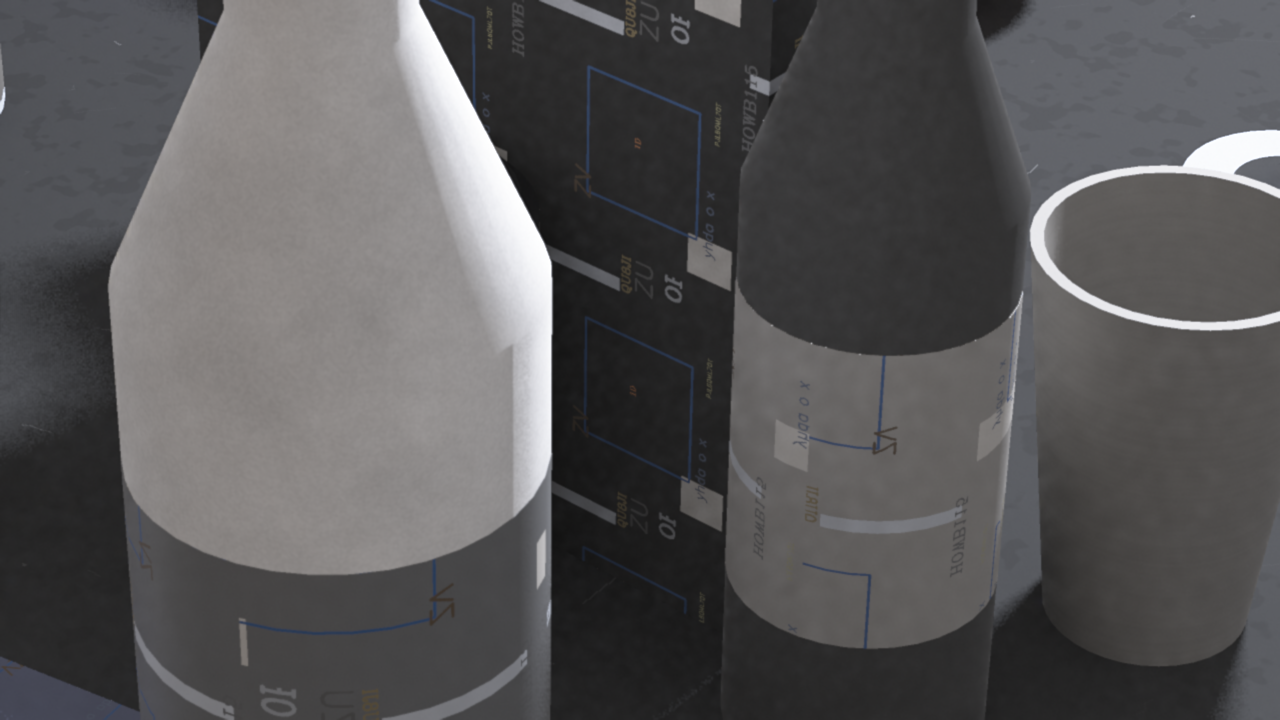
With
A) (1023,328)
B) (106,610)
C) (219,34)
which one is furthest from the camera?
(1023,328)

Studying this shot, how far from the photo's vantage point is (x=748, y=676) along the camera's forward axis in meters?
0.798

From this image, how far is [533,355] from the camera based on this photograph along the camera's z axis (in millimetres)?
617

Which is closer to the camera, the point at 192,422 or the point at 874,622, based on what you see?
the point at 192,422

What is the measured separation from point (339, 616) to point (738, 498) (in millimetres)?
177

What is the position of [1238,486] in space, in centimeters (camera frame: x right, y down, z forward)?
(13.3, 2.8, 80.6)

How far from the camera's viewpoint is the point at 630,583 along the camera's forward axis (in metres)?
0.858

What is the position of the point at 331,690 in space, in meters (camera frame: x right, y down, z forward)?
(-0.053, 0.057, 0.627)

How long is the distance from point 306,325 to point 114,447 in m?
0.323

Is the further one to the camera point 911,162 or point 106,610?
point 106,610

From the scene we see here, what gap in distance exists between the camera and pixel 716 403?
81.1 cm

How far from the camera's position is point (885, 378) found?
738mm

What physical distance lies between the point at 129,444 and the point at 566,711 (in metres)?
0.218

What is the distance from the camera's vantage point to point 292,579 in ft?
2.013

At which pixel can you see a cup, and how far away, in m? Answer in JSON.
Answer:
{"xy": [1156, 407], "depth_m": 0.789}

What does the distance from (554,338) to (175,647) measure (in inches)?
8.62

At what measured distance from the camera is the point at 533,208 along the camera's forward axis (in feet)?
2.610

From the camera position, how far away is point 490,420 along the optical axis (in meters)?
0.610
